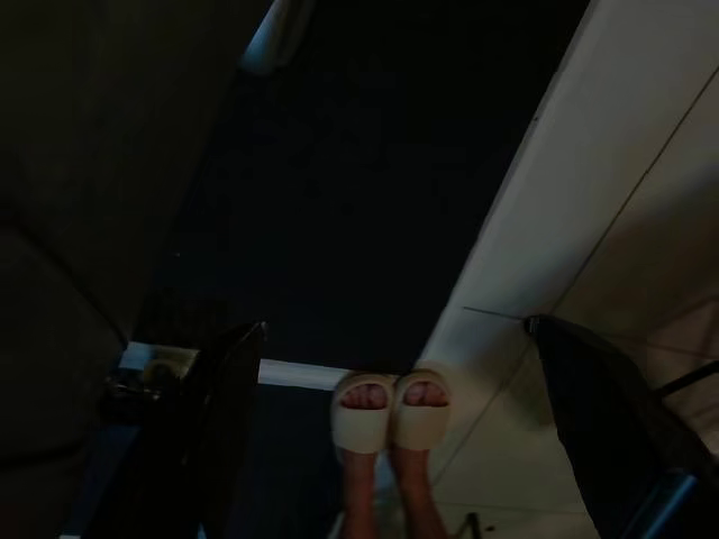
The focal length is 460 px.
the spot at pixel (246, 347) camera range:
9.6 centimetres
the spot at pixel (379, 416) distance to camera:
80.3 centimetres
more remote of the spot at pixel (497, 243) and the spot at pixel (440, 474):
the spot at pixel (440, 474)
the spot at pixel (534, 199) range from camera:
66.7 centimetres
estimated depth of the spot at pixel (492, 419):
87.1 centimetres
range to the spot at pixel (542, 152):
62.9 centimetres
